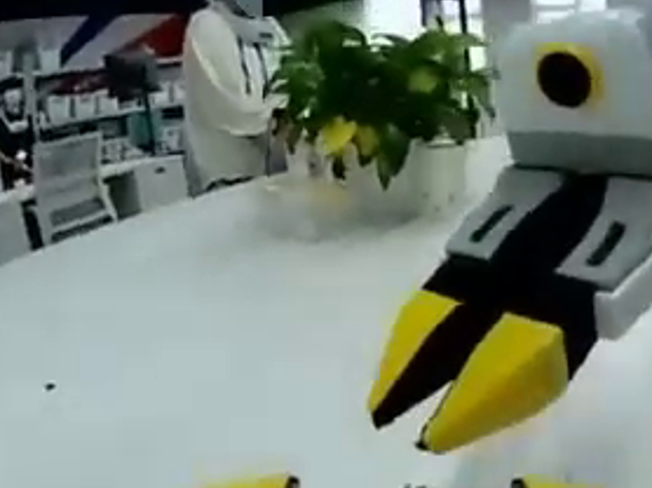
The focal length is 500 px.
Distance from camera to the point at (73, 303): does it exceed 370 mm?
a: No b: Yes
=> b
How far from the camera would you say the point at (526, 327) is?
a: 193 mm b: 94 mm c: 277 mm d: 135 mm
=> d
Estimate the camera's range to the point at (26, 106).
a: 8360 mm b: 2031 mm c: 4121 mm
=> c
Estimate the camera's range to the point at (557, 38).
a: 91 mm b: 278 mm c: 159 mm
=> c
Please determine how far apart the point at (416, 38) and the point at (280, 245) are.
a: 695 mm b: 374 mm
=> b
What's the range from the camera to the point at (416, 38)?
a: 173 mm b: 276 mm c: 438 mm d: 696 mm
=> d
